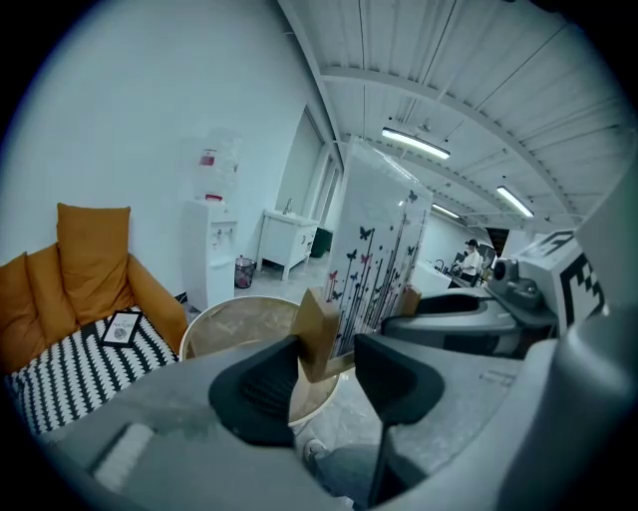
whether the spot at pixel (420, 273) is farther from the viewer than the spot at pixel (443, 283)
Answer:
Yes
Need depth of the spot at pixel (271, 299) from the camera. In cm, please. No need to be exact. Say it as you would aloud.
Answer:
Seventy-four centimetres
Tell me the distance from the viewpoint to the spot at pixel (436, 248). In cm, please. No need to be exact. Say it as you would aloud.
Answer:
Four hundred thirty-three centimetres
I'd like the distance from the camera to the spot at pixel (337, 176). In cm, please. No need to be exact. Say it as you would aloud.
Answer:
Four hundred twelve centimetres
